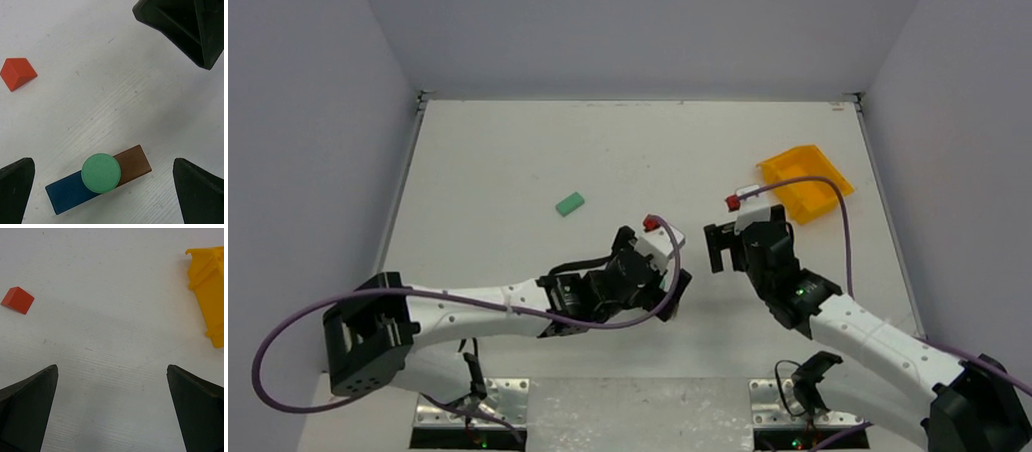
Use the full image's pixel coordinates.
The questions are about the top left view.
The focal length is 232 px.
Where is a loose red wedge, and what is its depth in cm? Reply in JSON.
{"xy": [16, 73], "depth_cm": 27.5}
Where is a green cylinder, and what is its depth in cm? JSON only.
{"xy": [101, 173], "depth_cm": 17.5}
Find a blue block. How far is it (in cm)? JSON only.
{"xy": [66, 197], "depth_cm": 22.9}
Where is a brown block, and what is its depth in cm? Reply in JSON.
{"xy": [137, 162], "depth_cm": 23.8}
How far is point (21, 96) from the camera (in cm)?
29.3
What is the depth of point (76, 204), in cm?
22.9
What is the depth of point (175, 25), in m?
0.18
